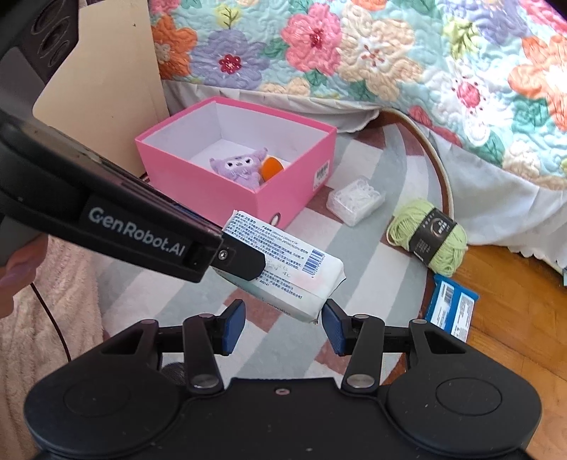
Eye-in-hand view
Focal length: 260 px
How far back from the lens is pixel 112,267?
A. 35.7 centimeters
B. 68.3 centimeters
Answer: A
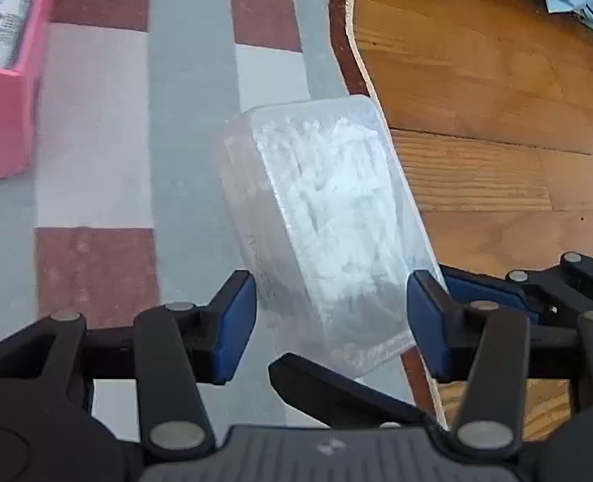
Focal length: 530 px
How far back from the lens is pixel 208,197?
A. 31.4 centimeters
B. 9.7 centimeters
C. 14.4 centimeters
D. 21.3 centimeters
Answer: A
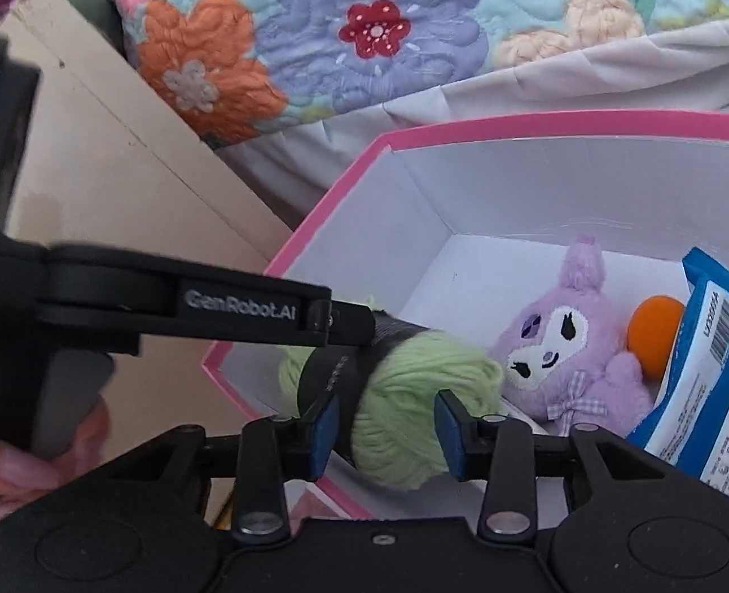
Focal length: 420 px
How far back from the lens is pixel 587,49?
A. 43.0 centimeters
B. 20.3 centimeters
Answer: B
